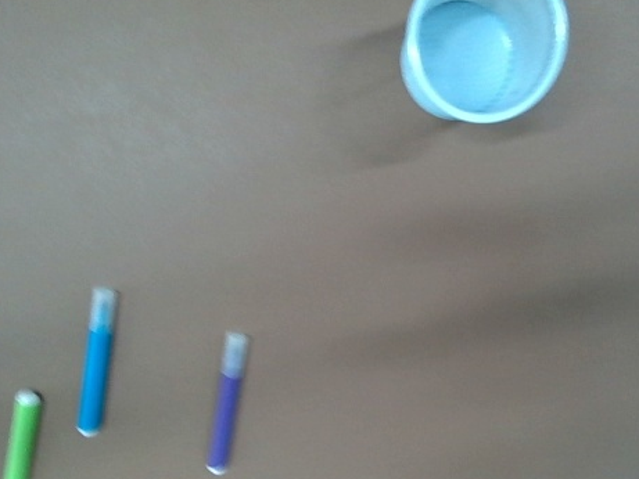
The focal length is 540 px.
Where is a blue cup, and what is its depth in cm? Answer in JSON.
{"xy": [485, 40], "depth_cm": 38.5}
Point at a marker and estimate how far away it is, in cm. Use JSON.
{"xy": [104, 303], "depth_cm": 43.2}
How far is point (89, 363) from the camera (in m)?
0.441
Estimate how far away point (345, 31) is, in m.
0.385
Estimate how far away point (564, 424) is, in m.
0.489
